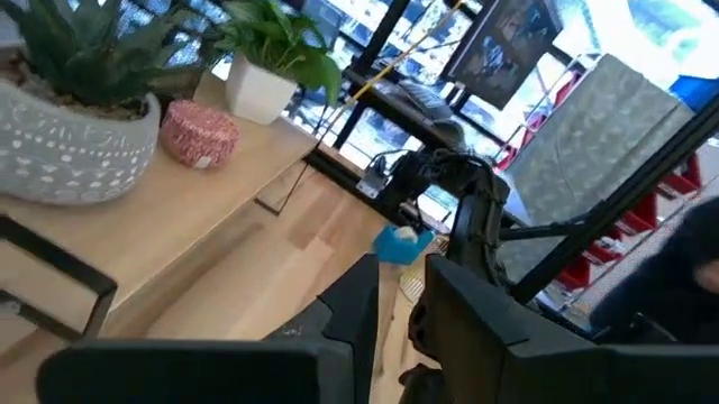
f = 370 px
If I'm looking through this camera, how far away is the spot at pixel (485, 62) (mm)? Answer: roughly 1150 mm
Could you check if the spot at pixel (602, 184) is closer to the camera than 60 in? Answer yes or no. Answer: no
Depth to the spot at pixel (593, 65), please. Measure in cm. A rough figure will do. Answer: roughly 249 cm
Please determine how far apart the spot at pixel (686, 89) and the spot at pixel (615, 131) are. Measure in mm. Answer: roughly 517 mm
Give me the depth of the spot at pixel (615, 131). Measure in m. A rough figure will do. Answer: roughly 2.54 m
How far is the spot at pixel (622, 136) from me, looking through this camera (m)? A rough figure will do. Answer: roughly 2.53 m
